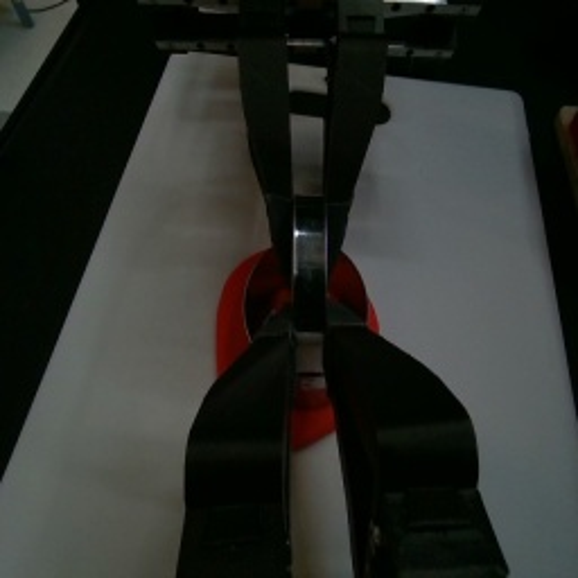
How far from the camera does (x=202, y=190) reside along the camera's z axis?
8.61 inches

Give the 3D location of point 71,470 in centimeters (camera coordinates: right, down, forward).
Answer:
(-10.3, 6.4, 16.6)

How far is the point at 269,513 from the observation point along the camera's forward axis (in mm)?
70

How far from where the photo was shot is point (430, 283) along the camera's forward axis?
19.4cm

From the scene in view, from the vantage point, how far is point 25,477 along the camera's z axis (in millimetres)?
166

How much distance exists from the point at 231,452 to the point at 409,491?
36 mm

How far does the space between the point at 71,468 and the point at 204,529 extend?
0.135m

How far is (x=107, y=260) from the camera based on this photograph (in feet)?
0.670

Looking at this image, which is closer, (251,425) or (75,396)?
(251,425)

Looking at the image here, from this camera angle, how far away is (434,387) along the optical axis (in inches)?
3.31

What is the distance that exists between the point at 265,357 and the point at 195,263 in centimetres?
11.1

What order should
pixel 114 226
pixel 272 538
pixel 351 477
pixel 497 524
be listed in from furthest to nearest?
1. pixel 114 226
2. pixel 497 524
3. pixel 351 477
4. pixel 272 538

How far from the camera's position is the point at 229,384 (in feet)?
0.294

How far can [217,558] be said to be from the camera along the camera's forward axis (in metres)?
0.064

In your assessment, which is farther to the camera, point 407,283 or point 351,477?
point 407,283

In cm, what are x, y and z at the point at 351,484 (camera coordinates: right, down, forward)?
(1.9, 4.4, 10.5)

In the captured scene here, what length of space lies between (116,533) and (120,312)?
0.082 m

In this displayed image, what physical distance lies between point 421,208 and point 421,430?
0.159 metres

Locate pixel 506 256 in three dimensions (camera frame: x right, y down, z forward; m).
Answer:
(0.125, -0.014, 0.202)

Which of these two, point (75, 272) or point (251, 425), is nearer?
point (251, 425)

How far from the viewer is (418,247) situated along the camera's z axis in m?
0.202

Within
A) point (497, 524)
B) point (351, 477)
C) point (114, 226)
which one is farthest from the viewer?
point (114, 226)
